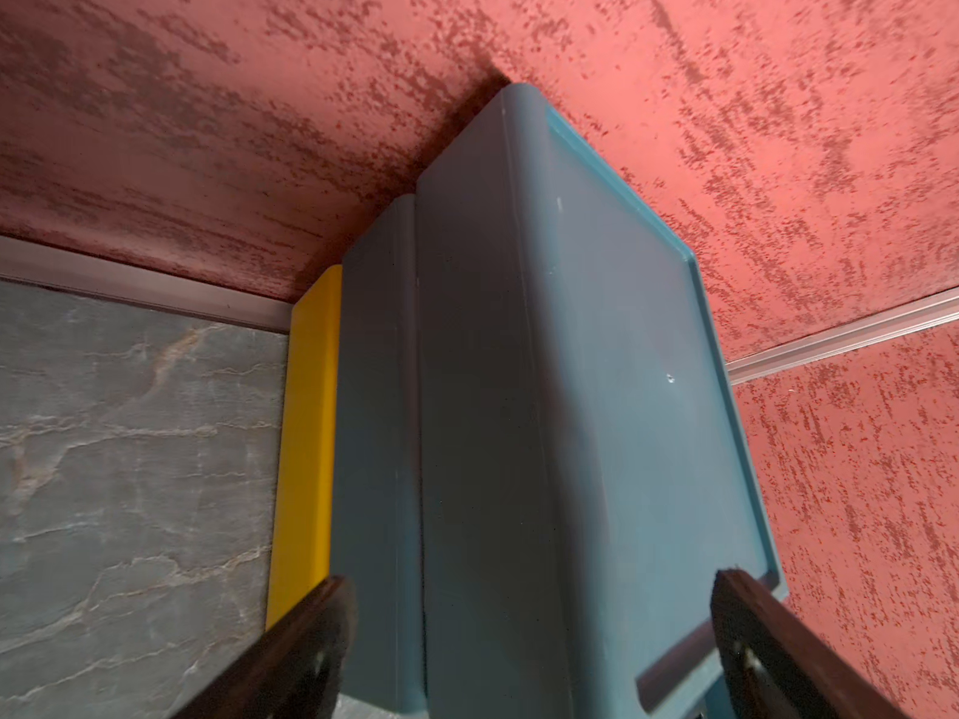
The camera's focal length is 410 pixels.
[INFO] the yellow strip at pixel [314, 340] left or right of hand: left
[INFO] fingertip plane to the yellow strip at pixel [314, 340]: 16 cm
